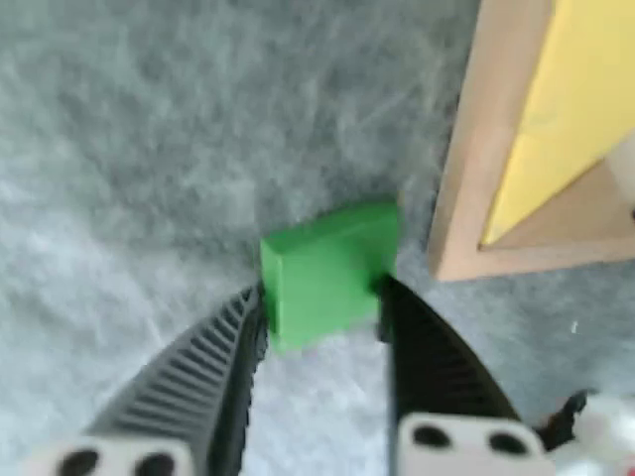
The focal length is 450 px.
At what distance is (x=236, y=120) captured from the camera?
92mm

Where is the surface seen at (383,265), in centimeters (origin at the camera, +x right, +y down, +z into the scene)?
(1.8, 0.7, 12.2)

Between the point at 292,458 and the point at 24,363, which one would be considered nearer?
the point at 24,363

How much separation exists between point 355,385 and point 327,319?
52mm

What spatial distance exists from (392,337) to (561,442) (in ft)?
0.580

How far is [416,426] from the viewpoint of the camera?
0.074 meters

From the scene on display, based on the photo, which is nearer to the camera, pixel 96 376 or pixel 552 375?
pixel 96 376

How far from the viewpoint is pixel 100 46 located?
7.7cm

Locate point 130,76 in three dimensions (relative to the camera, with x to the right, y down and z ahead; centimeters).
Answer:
(-3.4, -3.0, 8.2)

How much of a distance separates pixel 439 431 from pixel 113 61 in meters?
0.085

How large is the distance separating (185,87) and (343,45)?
32 millimetres

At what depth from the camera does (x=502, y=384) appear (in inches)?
7.37

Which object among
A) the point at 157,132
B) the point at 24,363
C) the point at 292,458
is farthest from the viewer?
the point at 292,458

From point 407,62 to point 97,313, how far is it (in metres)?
0.096

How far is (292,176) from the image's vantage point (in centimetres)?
10.3

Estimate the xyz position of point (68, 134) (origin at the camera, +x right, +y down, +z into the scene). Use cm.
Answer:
(-4.7, -2.0, 8.6)

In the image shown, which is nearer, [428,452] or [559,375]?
[428,452]

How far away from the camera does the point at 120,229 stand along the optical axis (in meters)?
0.102

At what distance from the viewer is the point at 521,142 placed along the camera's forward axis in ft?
0.341

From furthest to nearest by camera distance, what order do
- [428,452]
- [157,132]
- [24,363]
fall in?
[24,363]
[157,132]
[428,452]

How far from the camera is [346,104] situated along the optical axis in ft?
0.311

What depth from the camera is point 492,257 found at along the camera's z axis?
126 millimetres

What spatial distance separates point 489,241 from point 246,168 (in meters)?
0.069
